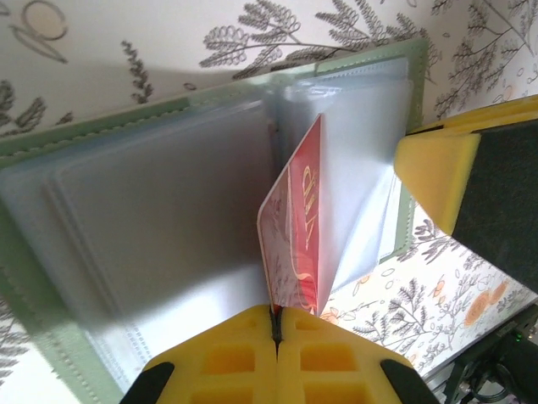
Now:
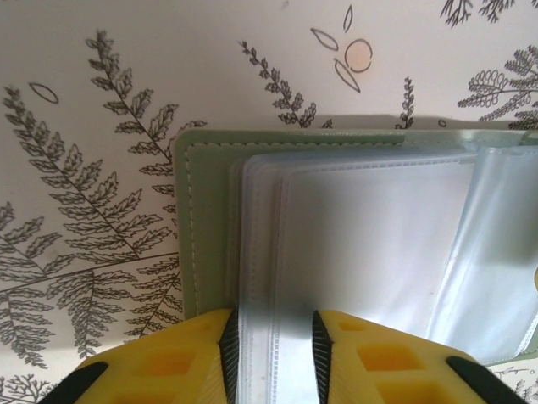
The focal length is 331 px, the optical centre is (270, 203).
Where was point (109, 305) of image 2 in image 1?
out of view
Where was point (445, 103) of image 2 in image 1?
[183, 64]
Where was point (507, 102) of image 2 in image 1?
[257, 57]
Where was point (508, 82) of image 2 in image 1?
[250, 37]
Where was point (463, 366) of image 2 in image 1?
on the gripper
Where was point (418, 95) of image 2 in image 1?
[145, 59]
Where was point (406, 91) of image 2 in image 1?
[129, 56]
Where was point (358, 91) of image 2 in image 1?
[64, 61]
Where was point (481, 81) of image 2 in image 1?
[218, 39]
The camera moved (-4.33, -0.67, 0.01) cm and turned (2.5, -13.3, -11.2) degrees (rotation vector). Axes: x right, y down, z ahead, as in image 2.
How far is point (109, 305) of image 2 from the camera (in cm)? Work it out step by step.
Same point in image 1: out of view, so can't triangulate
Estimated depth ≈ 8.7 cm
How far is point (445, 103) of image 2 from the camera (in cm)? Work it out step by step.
Same point in image 1: (183, 64)
Lens distortion: small
Without the rotation = (183, 64) rotated by (-2.5, 13.3, 11.2) degrees = (288, 77)
Parallax in x = 288 - 445 = -157 px
Pixels from centre = 288 - 270 = 18 px
Depth = (focal length · move right - pixels from centre · move ahead) / parallax = (331 · (-4.33) - 18 · 0.01) / (-157) = (-1433.23 - 0.18) / (-157) = -1433.41 / (-157) = 9.1 cm
